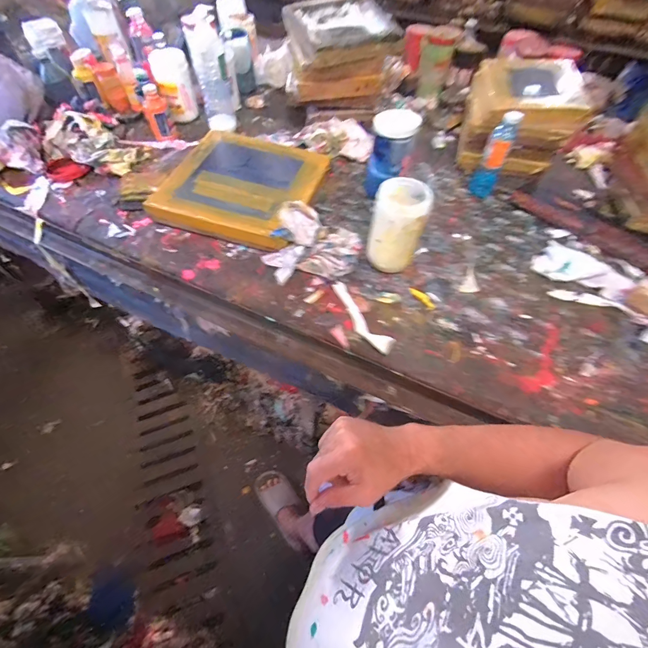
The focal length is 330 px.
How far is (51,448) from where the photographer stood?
1.436 metres

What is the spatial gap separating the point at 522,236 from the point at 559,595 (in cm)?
75.9

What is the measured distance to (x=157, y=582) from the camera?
1.217 meters

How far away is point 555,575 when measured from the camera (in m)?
0.204

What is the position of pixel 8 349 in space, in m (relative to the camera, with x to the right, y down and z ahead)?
(-1.598, 0.127, 1.672)

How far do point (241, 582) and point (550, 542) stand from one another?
1368 millimetres

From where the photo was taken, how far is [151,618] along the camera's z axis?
114.7 cm

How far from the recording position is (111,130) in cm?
95.6

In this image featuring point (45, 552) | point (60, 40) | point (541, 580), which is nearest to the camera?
point (541, 580)

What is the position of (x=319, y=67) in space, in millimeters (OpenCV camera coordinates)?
(-12, -673, 865)

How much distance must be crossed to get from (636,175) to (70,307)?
2.293m

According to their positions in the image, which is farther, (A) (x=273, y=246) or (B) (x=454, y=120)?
(B) (x=454, y=120)

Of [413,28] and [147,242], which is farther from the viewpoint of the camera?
[413,28]

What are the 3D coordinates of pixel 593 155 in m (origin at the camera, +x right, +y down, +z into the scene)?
(0.762, -0.475, 0.932)

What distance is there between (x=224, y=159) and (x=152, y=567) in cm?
145.6

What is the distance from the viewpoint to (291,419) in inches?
55.71

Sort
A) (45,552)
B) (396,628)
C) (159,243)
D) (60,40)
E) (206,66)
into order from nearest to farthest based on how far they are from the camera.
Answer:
(396,628) → (159,243) → (206,66) → (60,40) → (45,552)

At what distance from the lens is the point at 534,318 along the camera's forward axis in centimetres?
64.9

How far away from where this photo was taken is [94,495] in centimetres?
131.6

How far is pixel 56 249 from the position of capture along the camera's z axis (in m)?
0.743

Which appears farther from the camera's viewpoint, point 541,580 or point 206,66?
point 206,66

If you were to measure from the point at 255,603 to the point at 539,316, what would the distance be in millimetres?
1332

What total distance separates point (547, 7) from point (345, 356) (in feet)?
6.051
